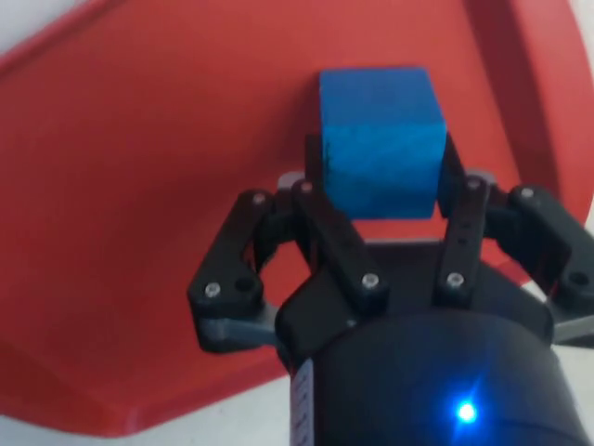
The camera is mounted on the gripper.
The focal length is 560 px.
From the camera, how far is the red tray?
=> 285 mm.
What gripper opening do I need for the large blue block?
=> 45 mm.
Need depth of the large blue block from the camera.
=> 206 mm.
